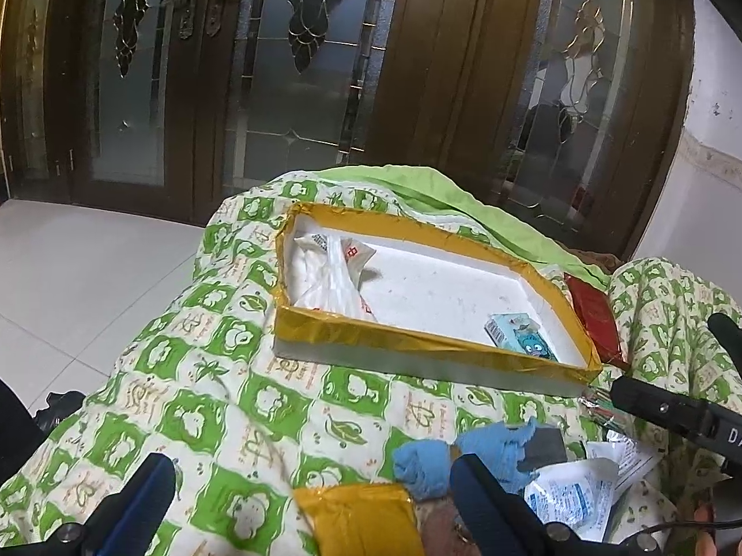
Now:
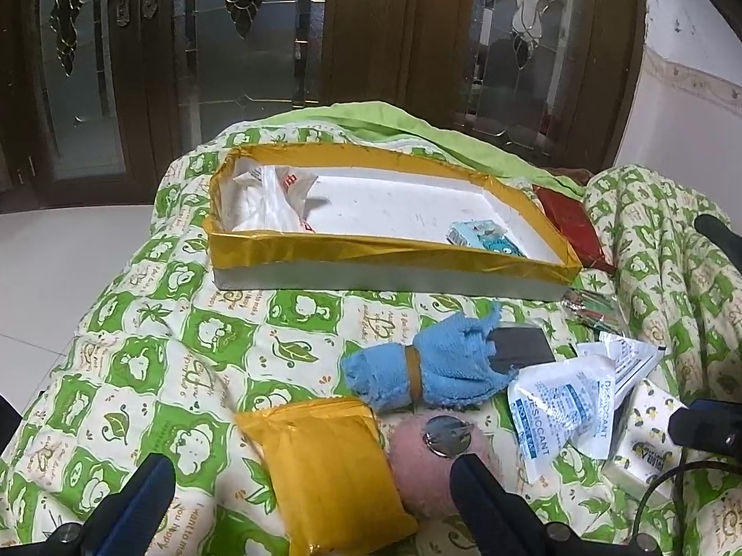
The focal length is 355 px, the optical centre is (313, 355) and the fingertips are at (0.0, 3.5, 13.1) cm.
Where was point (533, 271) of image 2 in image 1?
[559, 373]
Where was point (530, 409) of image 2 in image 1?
[541, 503]
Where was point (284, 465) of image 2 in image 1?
[337, 541]
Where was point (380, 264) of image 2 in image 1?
[428, 355]
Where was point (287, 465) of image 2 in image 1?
[340, 542]
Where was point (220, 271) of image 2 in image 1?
[281, 340]
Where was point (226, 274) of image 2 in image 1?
[286, 344]
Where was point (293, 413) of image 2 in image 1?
[344, 493]
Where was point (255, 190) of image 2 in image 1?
[315, 256]
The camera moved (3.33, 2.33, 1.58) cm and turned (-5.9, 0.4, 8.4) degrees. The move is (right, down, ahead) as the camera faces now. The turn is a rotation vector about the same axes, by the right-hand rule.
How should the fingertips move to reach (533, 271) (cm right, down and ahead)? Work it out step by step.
Same point in image 1: (559, 373)
Lens distortion: too large to triangulate
Estimated depth ≈ 22.4 cm
Right of the camera ≈ 16.5 cm
Down from the camera ≈ -6.4 cm
Offset = (right, down, depth) − fingertips = (16.5, -6.4, 22.4) − (0.0, 3.5, 13.1) = (16.5, -9.9, 9.3) cm
Between the fingers? no
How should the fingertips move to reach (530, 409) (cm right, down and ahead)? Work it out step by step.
Same point in image 1: (541, 503)
Lens distortion: too large to triangulate
Estimated depth ≈ 16.9 cm
Right of the camera ≈ 12.1 cm
Down from the camera ≈ 3.0 cm
Offset = (right, down, depth) − fingertips = (12.1, 3.0, 16.9) − (0.0, 3.5, 13.1) = (12.1, -0.5, 3.8) cm
Between the fingers? no
